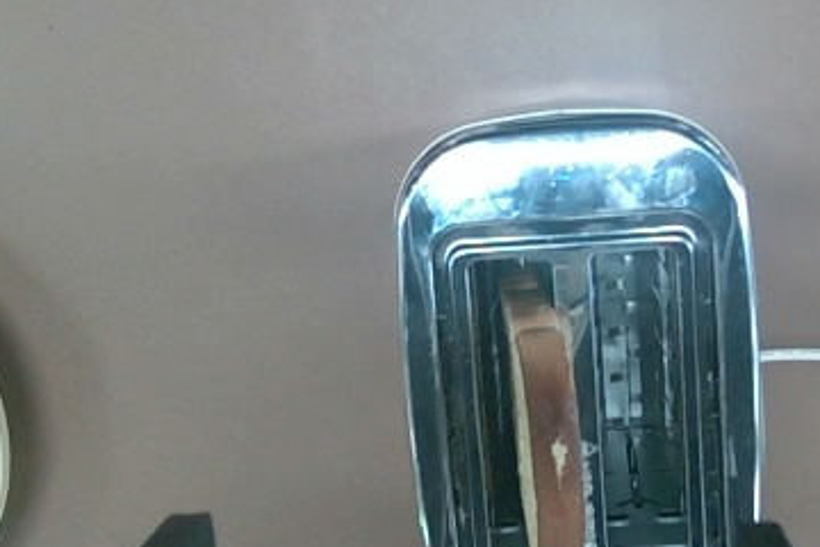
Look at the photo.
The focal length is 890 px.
Input: Ignoring left-right and up-down, how far ahead of the fingers along the gripper's pointing direction is the bread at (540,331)?
Output: About 18 centimetres
Input: In order to align with the bread, should the arm translate left or right?
Output: Right
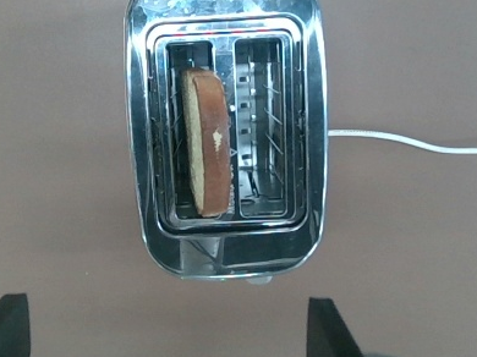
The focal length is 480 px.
Input: Ignoring left-right and up-down, how far ahead of the fingers along the gripper's pointing direction is the bread?
Output: About 16 centimetres
Input: In order to align with the bread, should the arm translate left or right?
Output: Right
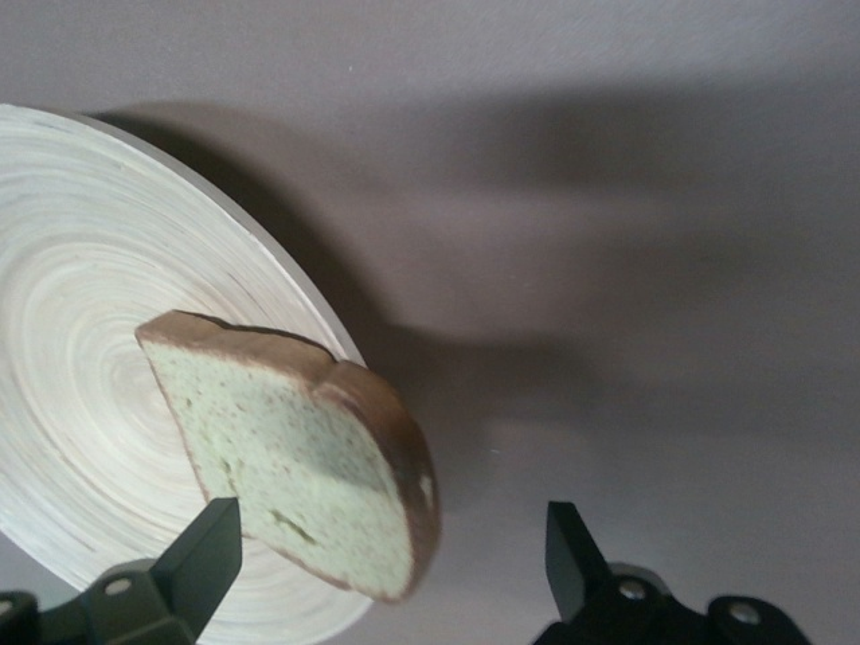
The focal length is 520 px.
Input: Ignoring left-right and up-down, how far ahead of the fingers along the gripper's pointing direction is the bread?
Output: About 3 centimetres
Input: In order to align with the bread, should the arm translate left or right?
Output: Left
